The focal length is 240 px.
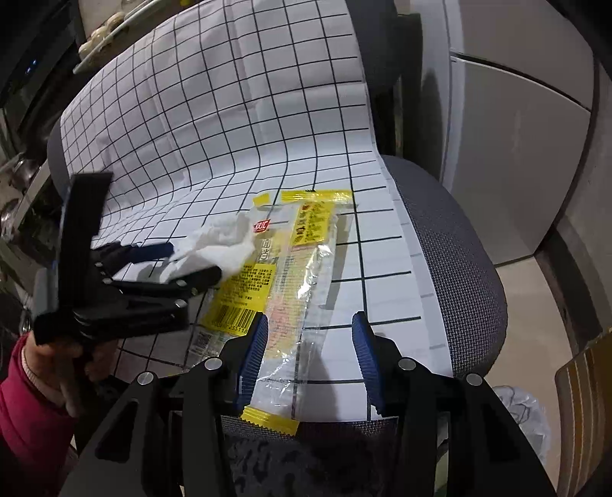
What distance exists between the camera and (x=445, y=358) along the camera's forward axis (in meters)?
0.121

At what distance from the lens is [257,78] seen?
0.263 metres

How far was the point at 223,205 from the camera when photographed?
0.966ft

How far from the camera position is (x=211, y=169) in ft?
1.204

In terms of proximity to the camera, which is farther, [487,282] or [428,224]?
[428,224]

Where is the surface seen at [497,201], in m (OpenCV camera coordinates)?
(0.433, -0.134, 0.398)

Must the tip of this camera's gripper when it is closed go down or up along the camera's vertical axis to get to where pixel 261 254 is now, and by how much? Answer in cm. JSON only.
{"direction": "up", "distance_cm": 4.2}

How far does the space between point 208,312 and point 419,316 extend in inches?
6.49

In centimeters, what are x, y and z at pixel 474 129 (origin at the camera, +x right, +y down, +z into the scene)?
(28.0, -22.1, 27.7)

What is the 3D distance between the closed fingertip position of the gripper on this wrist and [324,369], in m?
0.037

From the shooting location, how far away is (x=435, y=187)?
0.756ft

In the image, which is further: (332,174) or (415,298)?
(332,174)

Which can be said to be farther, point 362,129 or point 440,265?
point 362,129

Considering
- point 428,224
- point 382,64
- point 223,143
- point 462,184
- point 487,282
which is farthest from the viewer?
point 462,184

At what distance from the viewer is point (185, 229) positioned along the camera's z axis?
274 mm

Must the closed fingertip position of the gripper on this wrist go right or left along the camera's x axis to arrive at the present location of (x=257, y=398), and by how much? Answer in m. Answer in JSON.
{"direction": "left", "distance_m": 0.035}

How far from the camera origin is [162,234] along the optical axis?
27.8 centimetres

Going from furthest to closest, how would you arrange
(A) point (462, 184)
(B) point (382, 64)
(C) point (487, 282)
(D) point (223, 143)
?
(A) point (462, 184)
(D) point (223, 143)
(B) point (382, 64)
(C) point (487, 282)

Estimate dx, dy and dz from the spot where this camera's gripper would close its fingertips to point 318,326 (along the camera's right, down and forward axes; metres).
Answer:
(0.006, 0.010, 0.032)

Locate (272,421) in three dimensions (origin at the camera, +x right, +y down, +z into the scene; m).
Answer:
(-0.023, 0.102, 0.122)

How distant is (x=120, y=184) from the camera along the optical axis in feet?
1.199

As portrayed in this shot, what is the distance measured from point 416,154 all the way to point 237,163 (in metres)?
0.403

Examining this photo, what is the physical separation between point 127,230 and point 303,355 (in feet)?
1.273

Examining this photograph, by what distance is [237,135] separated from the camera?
1.074ft

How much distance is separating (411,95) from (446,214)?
0.369m

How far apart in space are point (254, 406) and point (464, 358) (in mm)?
141

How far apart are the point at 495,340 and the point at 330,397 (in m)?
0.124
